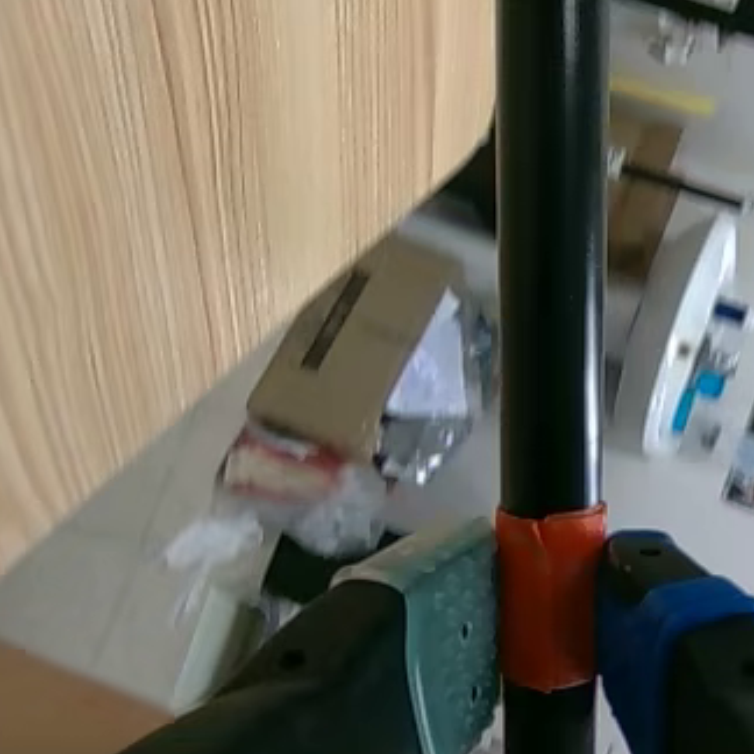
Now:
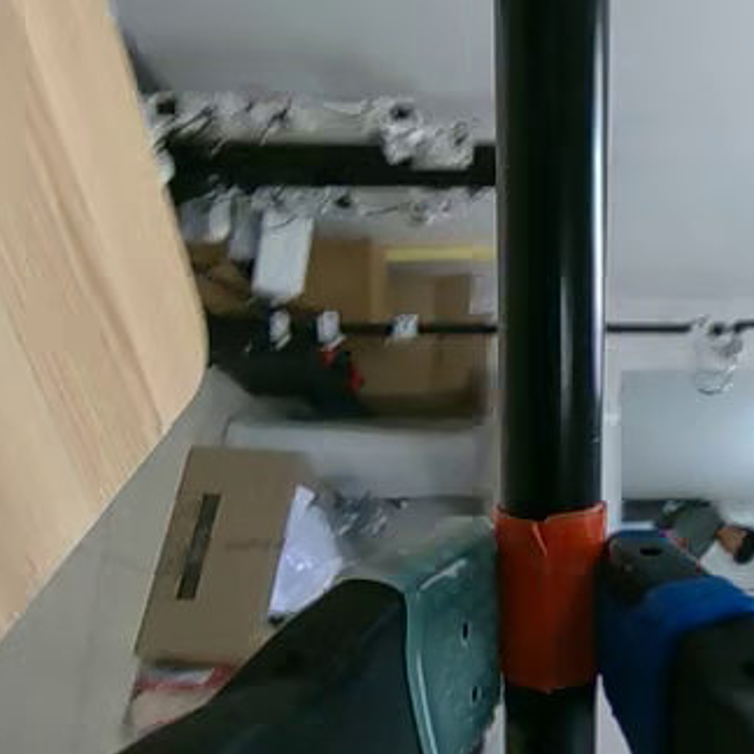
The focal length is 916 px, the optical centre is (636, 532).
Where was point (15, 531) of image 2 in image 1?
[268, 264]
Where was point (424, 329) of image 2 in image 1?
[625, 169]
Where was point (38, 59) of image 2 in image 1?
out of view
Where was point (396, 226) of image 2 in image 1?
[636, 51]
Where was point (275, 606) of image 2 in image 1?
[392, 403]
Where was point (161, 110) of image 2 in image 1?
out of view
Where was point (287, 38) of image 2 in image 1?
out of view
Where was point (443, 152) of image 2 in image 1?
out of view
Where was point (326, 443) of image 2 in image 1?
[483, 257]
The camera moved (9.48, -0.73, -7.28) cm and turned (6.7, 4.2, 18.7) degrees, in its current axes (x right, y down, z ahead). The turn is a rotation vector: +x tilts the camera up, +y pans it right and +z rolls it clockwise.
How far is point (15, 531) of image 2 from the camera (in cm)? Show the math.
In image 1: (268, 264)
Lens distortion: too large to triangulate
Estimated depth ~ 37.2 cm
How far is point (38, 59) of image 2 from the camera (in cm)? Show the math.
In image 1: out of view, so can't triangulate
Estimated depth ~ 38.2 cm
